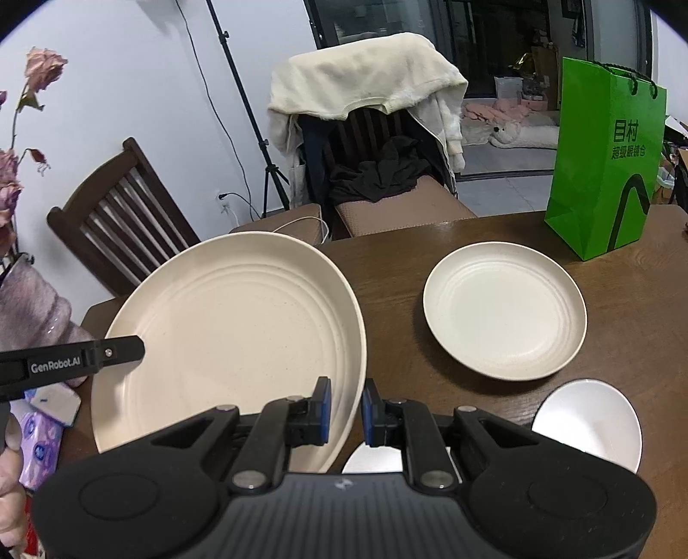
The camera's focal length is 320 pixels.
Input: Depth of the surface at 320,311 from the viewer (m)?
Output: Roughly 0.178 m.
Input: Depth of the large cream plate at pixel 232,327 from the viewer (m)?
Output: Roughly 0.188 m.
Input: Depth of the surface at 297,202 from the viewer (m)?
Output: Roughly 1.156 m.
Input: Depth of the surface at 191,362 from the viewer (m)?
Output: Roughly 0.184 m.
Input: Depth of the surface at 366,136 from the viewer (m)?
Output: Roughly 0.999 m.
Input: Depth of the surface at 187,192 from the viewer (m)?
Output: Roughly 1.071 m.
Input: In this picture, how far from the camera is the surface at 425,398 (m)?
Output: About 0.306 m from the camera.
